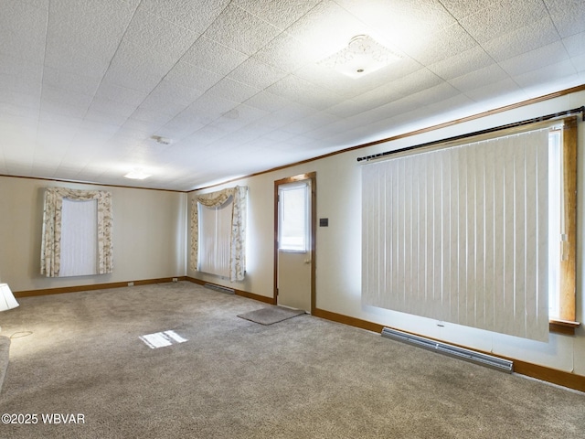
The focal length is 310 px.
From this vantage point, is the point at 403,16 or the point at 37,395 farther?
the point at 37,395

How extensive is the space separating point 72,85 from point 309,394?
3016mm

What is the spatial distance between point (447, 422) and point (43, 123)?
4.49m

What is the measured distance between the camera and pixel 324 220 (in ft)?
15.0

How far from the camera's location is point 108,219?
707 centimetres

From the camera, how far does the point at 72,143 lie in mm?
3936

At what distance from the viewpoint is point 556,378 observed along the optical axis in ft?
8.39

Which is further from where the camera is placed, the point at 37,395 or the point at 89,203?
the point at 89,203

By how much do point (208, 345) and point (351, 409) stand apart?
1.84 meters

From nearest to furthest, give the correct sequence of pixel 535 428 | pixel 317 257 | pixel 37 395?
pixel 535 428 < pixel 37 395 < pixel 317 257

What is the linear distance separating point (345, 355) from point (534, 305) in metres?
1.73

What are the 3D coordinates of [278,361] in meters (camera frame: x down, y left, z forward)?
(1.38, 0.14, 2.99)

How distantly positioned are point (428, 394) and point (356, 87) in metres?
2.47

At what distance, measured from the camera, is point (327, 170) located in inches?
180

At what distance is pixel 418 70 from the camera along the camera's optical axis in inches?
86.4

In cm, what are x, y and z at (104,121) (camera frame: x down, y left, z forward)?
(-100, 192, 314)

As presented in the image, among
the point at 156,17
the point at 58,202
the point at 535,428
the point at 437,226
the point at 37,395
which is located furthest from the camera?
the point at 58,202

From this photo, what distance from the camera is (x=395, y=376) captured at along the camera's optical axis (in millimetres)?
2697

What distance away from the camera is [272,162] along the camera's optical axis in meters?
5.07

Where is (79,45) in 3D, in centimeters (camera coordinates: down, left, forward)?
(-105, 129, 186)

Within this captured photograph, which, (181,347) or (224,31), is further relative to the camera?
(181,347)

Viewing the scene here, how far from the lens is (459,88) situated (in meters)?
2.48

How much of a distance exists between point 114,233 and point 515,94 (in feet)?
25.7
